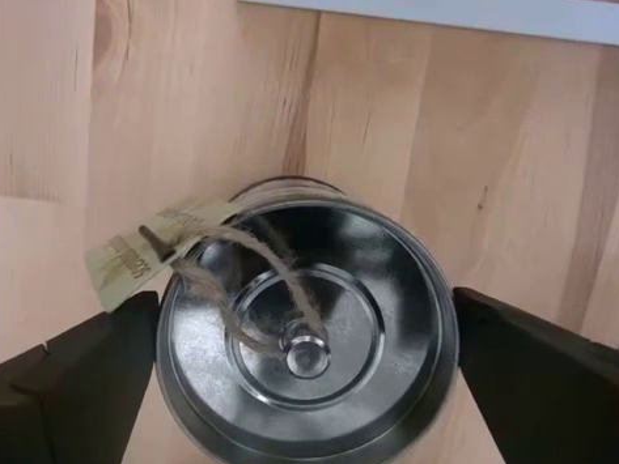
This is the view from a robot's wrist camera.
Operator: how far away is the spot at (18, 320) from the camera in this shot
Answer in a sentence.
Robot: The photo places the spot at (18, 320) at a depth of 188 millimeters.
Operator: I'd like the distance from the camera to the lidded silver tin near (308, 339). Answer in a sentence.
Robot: In camera coordinates, the lidded silver tin near (308, 339) has a depth of 102 millimeters.
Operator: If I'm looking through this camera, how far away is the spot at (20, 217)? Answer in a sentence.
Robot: Measured from the camera, the spot at (20, 217) is 180 millimeters away.
